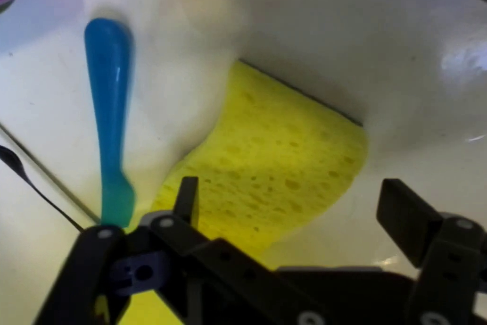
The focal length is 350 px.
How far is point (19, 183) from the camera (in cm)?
23.7
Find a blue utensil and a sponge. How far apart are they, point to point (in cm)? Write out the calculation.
Blue utensil: at (108, 118), depth ≈ 19.3 cm
Sponge: at (272, 159), depth ≈ 16.2 cm
Offset in the image plane ≈ 9.0 cm
Depth offset = 19.3 − 16.2 = 3.1 cm
Straight-line distance = √(offset in the image plane² + depth offset²) = √(9.0² + 3.1²) = 9.5 cm
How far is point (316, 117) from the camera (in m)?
0.15
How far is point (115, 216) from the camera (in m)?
0.24
